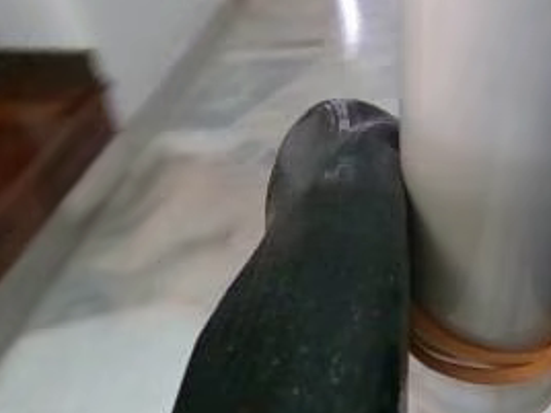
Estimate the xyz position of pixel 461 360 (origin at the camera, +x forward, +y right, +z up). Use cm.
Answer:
(9.1, 2.0, -1.7)

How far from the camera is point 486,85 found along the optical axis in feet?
0.22

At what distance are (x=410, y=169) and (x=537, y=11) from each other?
24 mm

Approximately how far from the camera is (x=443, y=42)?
66 mm

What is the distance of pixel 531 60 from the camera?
0.207 ft

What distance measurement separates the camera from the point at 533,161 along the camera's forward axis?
0.07 metres

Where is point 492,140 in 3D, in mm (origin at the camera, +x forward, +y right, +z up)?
(70, 18, 5)

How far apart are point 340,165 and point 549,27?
27 millimetres

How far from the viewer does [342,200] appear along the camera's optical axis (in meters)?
0.08

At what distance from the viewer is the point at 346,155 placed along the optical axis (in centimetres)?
8.3

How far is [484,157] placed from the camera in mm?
71

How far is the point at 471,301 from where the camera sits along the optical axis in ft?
0.28

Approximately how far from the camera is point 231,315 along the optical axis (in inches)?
2.84

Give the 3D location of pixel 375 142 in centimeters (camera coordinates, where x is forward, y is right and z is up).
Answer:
(8.4, 1.0, 0.6)
